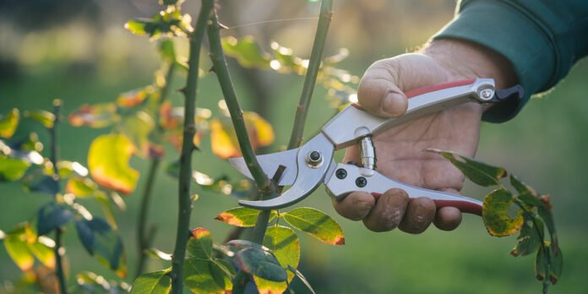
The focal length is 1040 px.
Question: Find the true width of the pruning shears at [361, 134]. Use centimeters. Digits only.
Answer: 6.4

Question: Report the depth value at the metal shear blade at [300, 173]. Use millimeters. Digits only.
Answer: 681

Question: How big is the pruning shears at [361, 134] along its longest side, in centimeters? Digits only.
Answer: 20.7

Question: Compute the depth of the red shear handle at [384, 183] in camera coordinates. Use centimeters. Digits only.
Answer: 71.4

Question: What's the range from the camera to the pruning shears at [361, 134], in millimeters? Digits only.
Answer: 723

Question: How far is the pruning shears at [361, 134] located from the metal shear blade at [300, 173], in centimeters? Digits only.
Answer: 6.5

